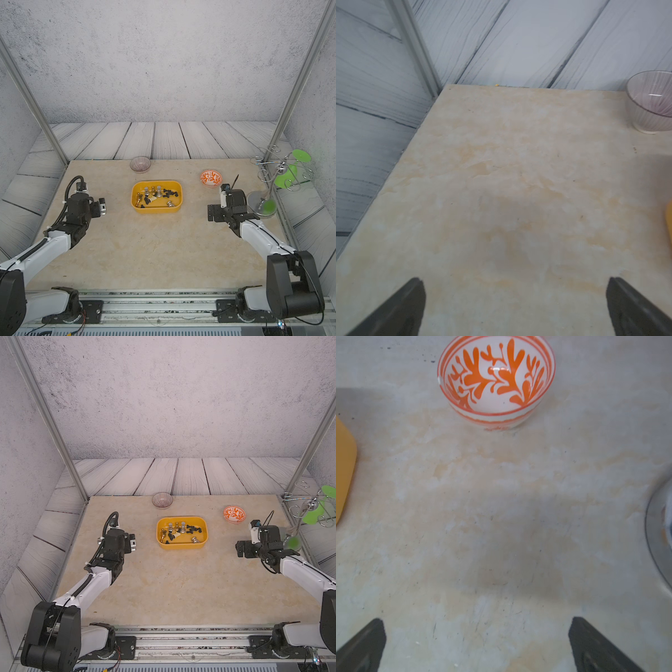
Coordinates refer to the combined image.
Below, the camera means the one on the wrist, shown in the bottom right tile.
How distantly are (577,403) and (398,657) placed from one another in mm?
325

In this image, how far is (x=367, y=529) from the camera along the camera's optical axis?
18.8 centimetres

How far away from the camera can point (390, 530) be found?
0.189 metres

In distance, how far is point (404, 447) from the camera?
0.222 metres

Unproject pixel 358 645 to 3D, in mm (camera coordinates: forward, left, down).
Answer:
(64, 57, 51)

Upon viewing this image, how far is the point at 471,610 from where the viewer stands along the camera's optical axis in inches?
6.76

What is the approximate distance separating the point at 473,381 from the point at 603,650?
255mm

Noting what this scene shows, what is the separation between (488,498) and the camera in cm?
20.8

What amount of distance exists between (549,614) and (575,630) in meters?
0.095

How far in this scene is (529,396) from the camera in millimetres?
224

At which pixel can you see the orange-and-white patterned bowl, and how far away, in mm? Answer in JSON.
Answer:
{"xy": [495, 379], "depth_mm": 236}

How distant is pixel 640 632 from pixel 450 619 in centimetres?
16.9

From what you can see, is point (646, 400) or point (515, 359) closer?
point (515, 359)

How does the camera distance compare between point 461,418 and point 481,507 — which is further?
point 461,418

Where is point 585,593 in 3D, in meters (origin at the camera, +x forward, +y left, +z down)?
(0.185, -0.075, 0.078)

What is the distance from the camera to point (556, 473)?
0.223m

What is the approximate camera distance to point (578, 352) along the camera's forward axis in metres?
0.284

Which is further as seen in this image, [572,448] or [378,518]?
[572,448]
